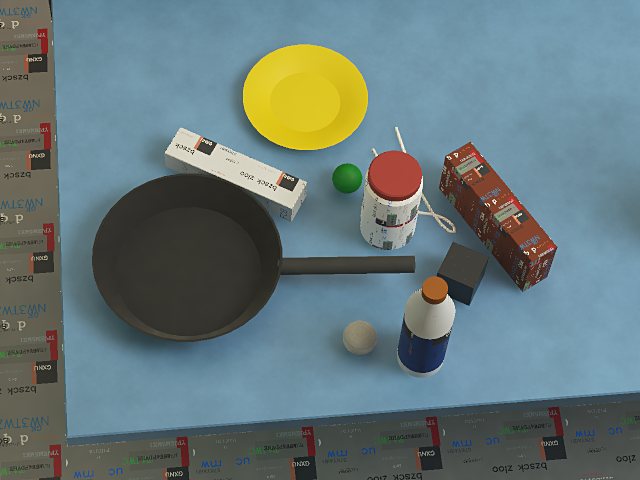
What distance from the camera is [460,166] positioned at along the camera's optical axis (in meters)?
2.191

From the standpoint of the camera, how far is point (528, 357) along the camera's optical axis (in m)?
2.161

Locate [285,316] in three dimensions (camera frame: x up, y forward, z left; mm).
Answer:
(-97, 2175, 44)

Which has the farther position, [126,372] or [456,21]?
[456,21]

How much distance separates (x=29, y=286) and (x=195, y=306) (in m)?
0.831

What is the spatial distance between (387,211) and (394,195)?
0.114 ft

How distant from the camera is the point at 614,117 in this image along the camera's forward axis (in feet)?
7.662

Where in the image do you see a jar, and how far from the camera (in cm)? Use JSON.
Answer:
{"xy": [391, 200], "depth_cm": 211.1}

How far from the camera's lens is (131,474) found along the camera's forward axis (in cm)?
277.9

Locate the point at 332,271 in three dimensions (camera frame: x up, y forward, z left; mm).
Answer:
(-40, 2152, -16)

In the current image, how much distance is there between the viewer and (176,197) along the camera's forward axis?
2230 millimetres

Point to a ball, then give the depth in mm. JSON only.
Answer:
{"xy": [359, 337], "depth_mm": 2120}

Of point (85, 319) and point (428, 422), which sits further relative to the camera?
point (428, 422)

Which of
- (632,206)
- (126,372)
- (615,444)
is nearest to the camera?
(126,372)

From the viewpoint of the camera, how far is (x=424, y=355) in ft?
6.833

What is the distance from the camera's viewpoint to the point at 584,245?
7.349 feet

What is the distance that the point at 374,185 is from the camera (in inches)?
82.97

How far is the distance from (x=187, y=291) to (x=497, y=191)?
41.4 cm

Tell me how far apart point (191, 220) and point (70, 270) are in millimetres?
169
